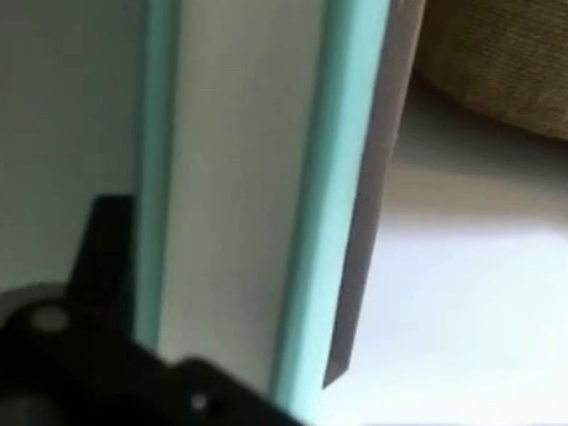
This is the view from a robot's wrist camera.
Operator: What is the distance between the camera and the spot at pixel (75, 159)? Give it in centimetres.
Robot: 21.7cm
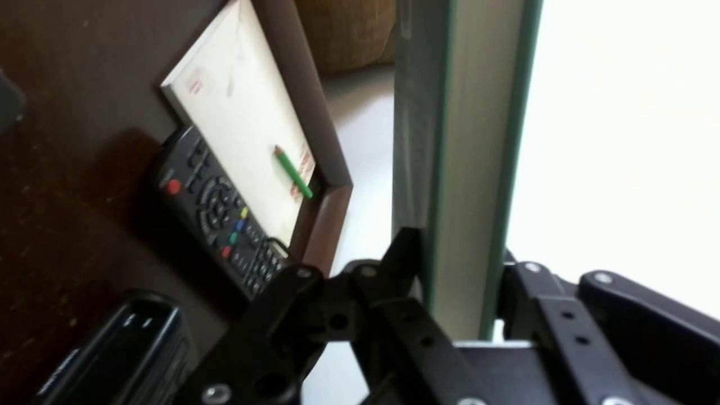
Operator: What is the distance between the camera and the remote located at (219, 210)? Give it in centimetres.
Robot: 26.1cm
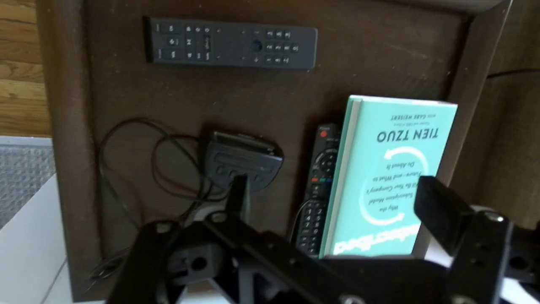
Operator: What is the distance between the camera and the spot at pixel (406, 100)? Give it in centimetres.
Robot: 37.7cm
